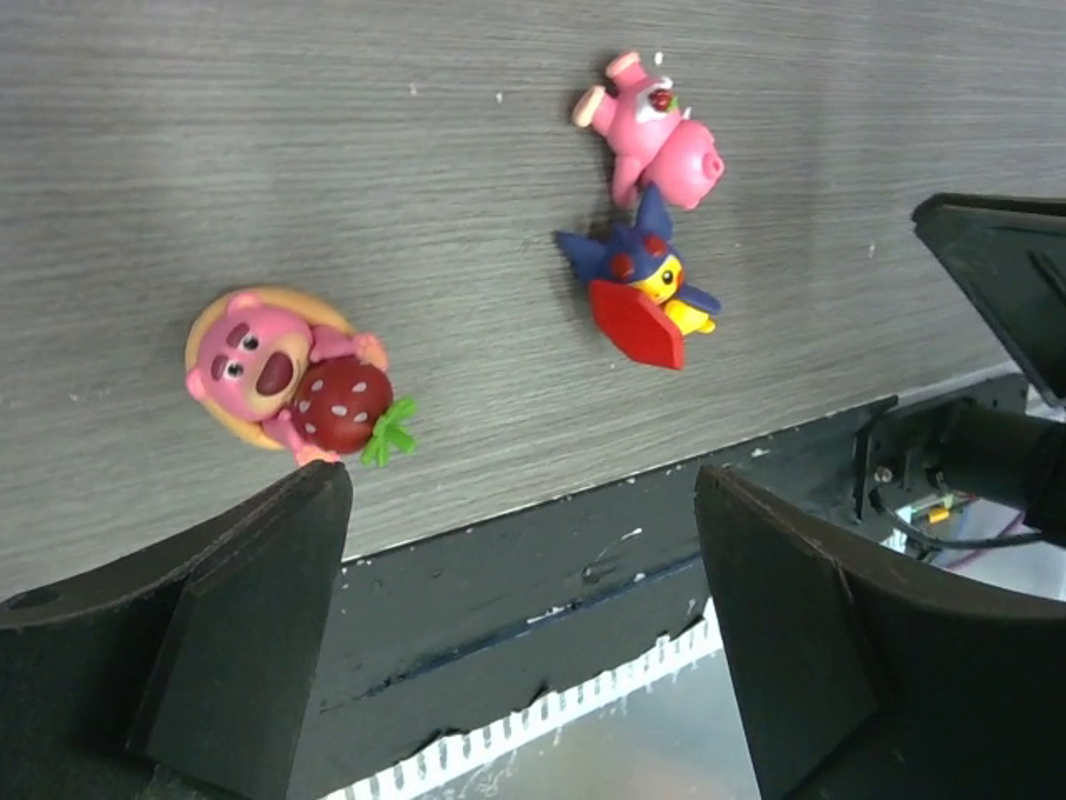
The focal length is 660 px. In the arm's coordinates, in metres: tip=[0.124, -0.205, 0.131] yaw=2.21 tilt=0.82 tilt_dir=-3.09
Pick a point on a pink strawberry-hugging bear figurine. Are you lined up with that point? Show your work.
Pink strawberry-hugging bear figurine: pixel (254, 342)
Where the gripper would land if lowered vertically: (411, 420)
Offset right in the image ~ -0.042 m
Offset up in the image ~ 0.026 m
Image right, in the arm's axes = (cos(yaw), sin(yaw)) = (cos(2.21), sin(2.21)) = (-0.597, 0.803)
Image up, in the arm's axes = (-sin(yaw), cos(yaw)) = (-0.803, -0.597)
Move = offset right * image right + offset up * image up = -0.042 * (-0.597, 0.803) + 0.026 * (-0.803, -0.597) = (0.004, -0.049) m
New position = tip + move = (0.124, -0.205) + (0.004, -0.049) = (0.128, -0.254) m
Length of the move = sqrt(0.004**2 + (-0.049)**2) = 0.049 m
Lined up (within 0.02 m)? 0.049 >= 0.02, so no
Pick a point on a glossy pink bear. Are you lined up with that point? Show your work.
Glossy pink bear: pixel (663, 149)
Where the gripper would land if lowered vertically: (411, 420)
Offset right in the image ~ 0.116 m
Offset up in the image ~ 0.093 m
Image right, in the arm's axes = (cos(yaw), sin(yaw)) = (cos(2.21), sin(2.21)) = (-0.597, 0.803)
Image up, in the arm's axes = (-sin(yaw), cos(yaw)) = (-0.803, -0.597)
Move = offset right * image right + offset up * image up = 0.116 * (-0.597, 0.803) + 0.093 * (-0.803, -0.597) = (-0.144, 0.038) m
New position = tip + move = (0.124, -0.205) + (-0.144, 0.038) = (-0.020, -0.167) m
Length of the move = sqrt((-0.144)**2 + 0.038**2) = 0.149 m
Lined up (within 0.02 m)? 0.149 >= 0.02, so no
